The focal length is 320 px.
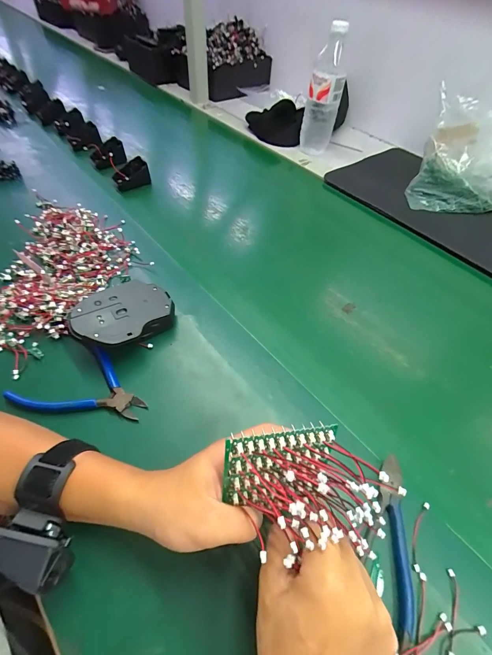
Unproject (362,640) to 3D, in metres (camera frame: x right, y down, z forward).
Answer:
(0.066, 0.178, 0.180)

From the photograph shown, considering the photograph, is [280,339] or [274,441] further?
[280,339]

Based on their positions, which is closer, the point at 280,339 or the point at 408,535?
the point at 408,535

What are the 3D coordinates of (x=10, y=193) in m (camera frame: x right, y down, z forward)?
(-0.424, -0.242, 0.569)

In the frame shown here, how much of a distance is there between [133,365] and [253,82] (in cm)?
106.5

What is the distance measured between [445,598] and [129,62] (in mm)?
1501

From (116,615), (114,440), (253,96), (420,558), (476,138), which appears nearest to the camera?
(116,615)

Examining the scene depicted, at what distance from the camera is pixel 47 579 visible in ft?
0.712

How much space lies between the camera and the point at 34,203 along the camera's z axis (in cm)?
54.9

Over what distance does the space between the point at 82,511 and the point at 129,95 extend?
1.082 meters

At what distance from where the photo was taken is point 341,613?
0.179 metres

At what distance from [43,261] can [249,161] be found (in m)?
0.676

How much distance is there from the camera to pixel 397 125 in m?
0.898

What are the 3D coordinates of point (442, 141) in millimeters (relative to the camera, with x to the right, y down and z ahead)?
(378, -359, 610)

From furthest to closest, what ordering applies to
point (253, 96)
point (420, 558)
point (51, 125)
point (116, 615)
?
point (253, 96) → point (51, 125) → point (420, 558) → point (116, 615)

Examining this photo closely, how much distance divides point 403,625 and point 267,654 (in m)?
0.122

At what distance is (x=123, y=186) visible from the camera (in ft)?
1.985

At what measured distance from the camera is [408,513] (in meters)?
0.289

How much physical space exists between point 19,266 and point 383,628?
1.790 feet

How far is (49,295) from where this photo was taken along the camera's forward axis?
0.388 m

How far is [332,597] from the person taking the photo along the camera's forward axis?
7.14 inches

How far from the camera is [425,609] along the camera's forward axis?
249 mm

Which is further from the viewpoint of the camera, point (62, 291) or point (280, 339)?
point (280, 339)
